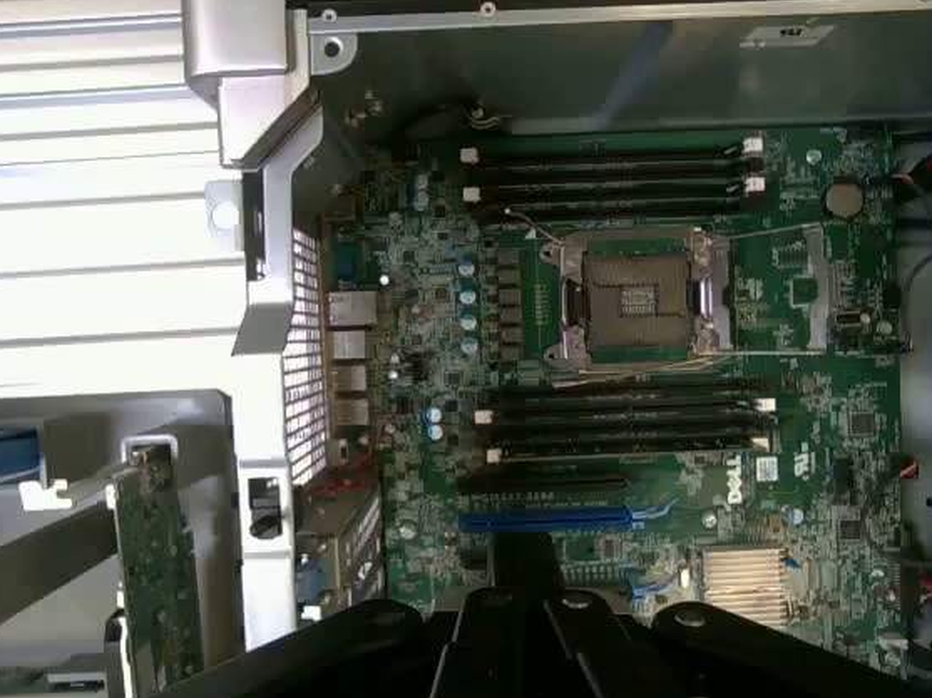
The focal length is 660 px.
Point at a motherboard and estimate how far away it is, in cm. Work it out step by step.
Location: (618, 343)
Opposite edges: (608, 134), (619, 598)
Size in pixels = sqrt((619 - 608)**2 + (598 - 134)**2) = 464 px
Actual size ~ 24.9 cm
Depth = focal length * actual size / size in pixels = 660 * 24.9 / 464 = 35.4 cm
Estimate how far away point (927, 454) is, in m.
0.366
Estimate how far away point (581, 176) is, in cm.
35.0
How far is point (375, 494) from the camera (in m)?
0.336
